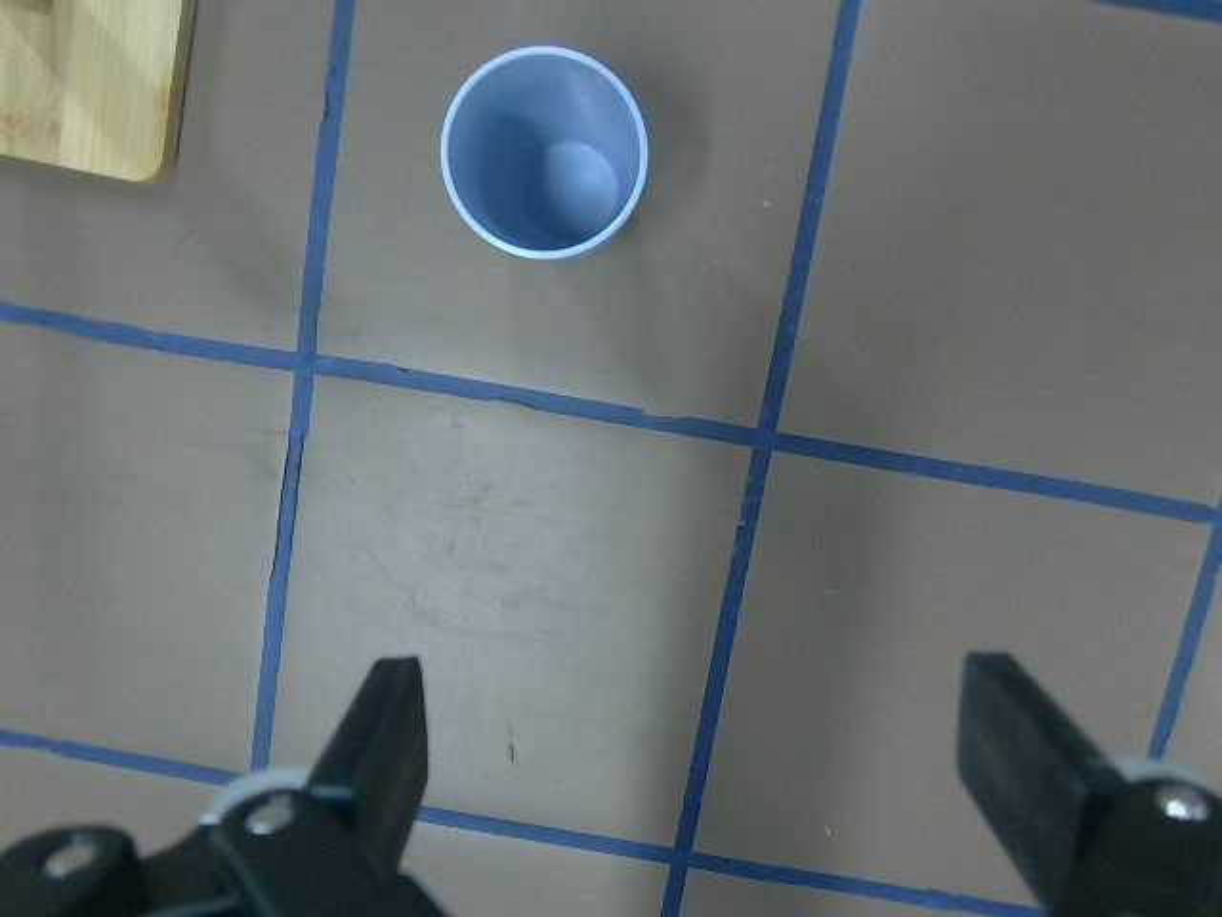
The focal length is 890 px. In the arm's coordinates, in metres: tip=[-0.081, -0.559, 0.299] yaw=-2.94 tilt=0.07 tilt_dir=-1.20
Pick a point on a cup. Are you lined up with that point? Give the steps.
Cup: at (545, 144)
Spot straight below the gripper: (670, 449)
Error right in the picture ≈ -0.059 m
Error up in the picture ≈ 0.151 m
Picture right, in the arm's axes = (cos(yaw), sin(yaw)) = (cos(-2.94), sin(-2.94)) = (-0.980, -0.200)
Picture up, in the arm's axes = (-sin(yaw), cos(yaw)) = (0.200, -0.980)
Move = error right × picture right + error up × picture up = -0.059 × (-0.980, -0.200) + 0.151 × (0.200, -0.980) = (0.088, -0.136) m
Target = tip + move = (-0.081, -0.559) + (0.088, -0.136) = (0.007, -0.695) m
Length of the move = √(0.088² + (-0.136)²) = 0.162 m
Lined up (within 0.02 m)? 0.162 ≥ 0.02, so no
